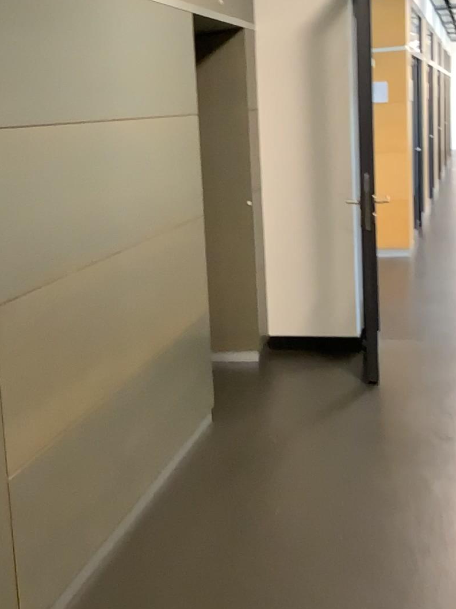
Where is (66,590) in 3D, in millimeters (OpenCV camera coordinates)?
(-546, 962, 3150)

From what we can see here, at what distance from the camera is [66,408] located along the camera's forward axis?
3.08m

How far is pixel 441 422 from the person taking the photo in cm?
460

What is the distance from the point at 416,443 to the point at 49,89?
243 cm

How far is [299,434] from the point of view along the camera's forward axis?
14.9 ft

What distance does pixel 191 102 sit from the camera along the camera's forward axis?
14.9 feet

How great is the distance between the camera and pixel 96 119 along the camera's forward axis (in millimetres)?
3348

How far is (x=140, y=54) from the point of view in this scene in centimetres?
380

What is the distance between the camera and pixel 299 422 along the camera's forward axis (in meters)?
4.70

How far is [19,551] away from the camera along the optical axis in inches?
110

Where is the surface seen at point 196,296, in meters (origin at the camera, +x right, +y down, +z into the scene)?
(-0.17, -0.04, 4.76)

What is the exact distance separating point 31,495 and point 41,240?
789 millimetres

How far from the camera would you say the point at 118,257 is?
3.59 m

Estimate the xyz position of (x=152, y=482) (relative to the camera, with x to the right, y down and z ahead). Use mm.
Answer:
(-322, 758, 3981)
